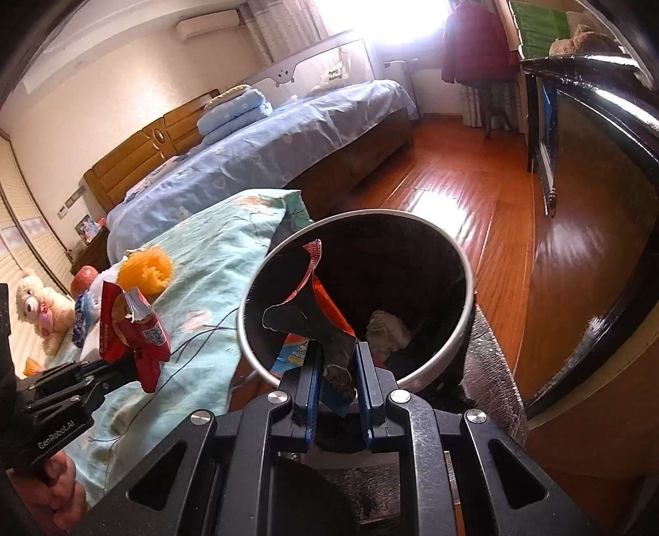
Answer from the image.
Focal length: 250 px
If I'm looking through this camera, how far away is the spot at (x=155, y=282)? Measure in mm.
238 mm
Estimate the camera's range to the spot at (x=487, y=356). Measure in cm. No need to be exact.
30 cm
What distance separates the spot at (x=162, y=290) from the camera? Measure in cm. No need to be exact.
25 cm
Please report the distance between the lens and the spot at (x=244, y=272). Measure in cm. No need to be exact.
26 cm
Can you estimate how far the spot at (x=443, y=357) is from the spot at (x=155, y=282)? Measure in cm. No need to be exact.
29 cm
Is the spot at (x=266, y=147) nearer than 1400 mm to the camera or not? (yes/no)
yes
